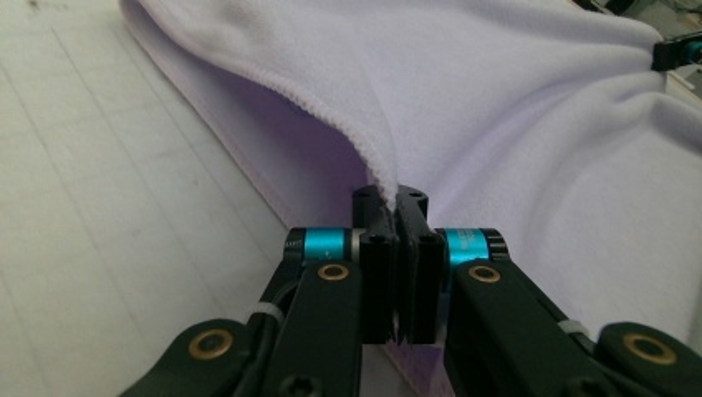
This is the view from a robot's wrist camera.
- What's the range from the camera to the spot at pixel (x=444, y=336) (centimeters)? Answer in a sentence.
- The estimated depth of the spot at pixel (x=444, y=336) from the camera is 8.1 cm.
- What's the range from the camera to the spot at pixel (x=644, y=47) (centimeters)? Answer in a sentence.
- The estimated depth of the spot at pixel (x=644, y=47) from the camera is 28.7 cm.
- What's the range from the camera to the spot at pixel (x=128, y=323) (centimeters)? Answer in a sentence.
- The estimated depth of the spot at pixel (x=128, y=323) from the camera is 9.4 cm.
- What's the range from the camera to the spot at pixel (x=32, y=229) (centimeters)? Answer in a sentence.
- The estimated depth of the spot at pixel (x=32, y=229) from the camera is 9.9 cm.
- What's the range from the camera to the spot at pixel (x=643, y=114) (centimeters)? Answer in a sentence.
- The estimated depth of the spot at pixel (x=643, y=114) from the camera is 25.8 cm.
